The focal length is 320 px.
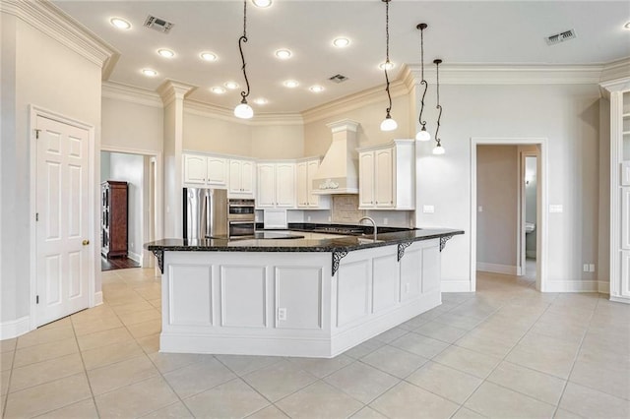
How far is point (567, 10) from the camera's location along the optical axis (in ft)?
11.4

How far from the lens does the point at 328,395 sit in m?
2.19

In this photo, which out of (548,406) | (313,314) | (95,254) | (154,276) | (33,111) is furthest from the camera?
(154,276)

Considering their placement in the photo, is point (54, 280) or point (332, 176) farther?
point (332, 176)

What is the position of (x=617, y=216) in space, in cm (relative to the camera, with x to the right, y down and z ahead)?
(409, 10, 438)

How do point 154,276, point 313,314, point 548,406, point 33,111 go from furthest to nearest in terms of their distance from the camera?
point 154,276 → point 33,111 → point 313,314 → point 548,406

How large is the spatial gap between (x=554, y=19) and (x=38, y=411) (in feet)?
19.1

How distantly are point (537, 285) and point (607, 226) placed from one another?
1280mm

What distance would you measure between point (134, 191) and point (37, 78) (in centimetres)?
501

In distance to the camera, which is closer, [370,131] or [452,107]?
[452,107]

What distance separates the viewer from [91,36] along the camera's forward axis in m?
4.02

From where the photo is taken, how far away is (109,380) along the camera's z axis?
2387mm

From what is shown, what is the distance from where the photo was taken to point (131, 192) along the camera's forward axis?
8344mm

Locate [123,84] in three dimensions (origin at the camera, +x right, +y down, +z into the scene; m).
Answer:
(-3.27, -2.15, 5.54)

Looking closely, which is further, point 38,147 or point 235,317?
point 38,147

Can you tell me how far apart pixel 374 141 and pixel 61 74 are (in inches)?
182

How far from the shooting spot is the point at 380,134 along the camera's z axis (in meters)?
5.89

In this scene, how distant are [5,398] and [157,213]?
13.8 feet

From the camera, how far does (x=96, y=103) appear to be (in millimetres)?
4312

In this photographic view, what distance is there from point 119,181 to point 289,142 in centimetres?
485

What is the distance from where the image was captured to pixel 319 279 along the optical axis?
2.78 meters

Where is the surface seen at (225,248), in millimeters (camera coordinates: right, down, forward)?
(-732, 320, 2662)

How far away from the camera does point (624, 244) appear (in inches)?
170
